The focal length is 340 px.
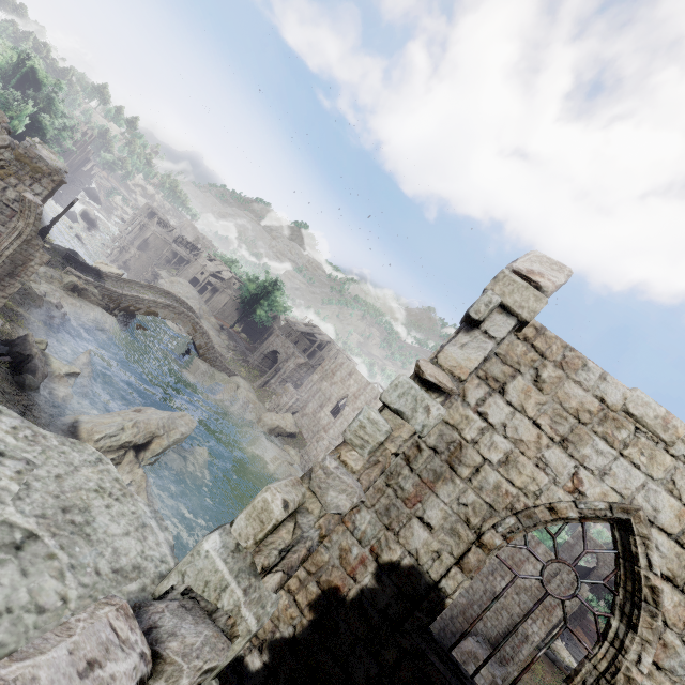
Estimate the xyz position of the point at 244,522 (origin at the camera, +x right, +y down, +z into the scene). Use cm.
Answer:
(-62, 114, 216)

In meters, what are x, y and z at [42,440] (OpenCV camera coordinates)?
(-1.95, 0.64, 2.22)

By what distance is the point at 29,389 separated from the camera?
14711 millimetres

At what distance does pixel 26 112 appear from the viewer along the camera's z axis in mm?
33219

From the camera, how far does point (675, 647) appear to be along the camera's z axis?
395 centimetres

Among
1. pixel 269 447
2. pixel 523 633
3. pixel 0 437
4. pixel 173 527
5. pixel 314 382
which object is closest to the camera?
pixel 0 437

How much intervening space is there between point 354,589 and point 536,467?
301cm

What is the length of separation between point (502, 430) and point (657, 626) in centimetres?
262

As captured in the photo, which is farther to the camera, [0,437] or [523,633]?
[523,633]

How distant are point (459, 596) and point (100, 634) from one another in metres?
29.8

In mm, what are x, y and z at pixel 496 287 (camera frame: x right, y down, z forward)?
(1667, -598, 3717)

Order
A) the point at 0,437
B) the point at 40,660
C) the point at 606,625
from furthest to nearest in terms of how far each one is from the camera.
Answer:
the point at 606,625 > the point at 0,437 > the point at 40,660

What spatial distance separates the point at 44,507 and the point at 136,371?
3034 cm

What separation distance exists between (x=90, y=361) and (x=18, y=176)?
13179mm

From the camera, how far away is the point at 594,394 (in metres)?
4.70

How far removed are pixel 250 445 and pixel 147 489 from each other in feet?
50.9

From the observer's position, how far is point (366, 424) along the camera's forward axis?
307 cm

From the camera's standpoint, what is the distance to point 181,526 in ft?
56.9

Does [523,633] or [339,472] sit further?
[523,633]

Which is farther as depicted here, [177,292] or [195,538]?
[177,292]

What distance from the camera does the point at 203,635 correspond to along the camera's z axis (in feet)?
5.35

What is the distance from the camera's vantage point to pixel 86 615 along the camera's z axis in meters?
1.26

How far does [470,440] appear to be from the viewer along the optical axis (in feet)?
16.0
